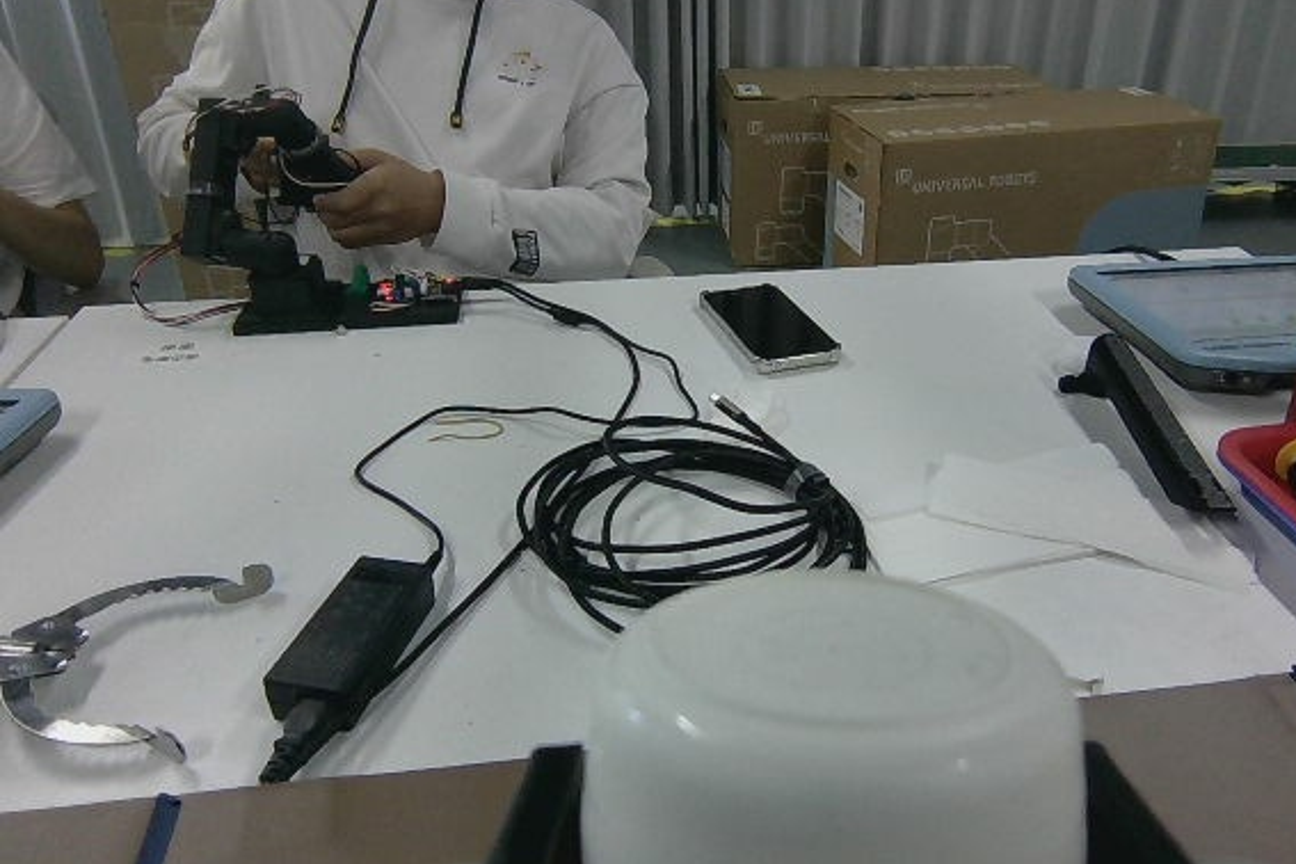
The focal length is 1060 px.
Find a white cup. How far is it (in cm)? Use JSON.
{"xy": [835, 755], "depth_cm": 10.5}
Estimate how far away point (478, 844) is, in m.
0.397
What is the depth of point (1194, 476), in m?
0.707
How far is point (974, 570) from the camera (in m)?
0.662
